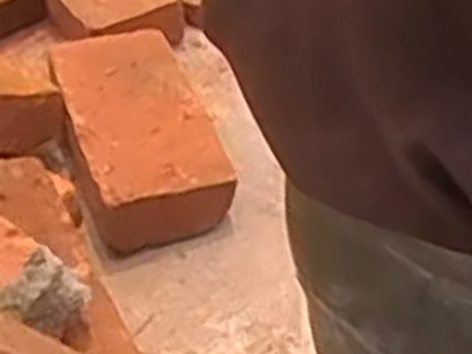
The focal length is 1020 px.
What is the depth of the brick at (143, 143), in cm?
83.0
